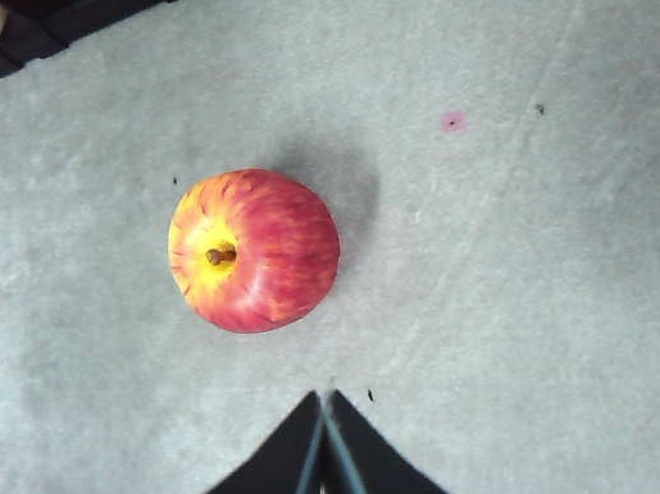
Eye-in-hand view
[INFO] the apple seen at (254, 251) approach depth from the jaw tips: 11.0 centimetres
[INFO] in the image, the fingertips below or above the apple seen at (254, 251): Below
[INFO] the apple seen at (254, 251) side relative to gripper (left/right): Left
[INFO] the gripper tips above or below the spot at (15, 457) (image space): Above
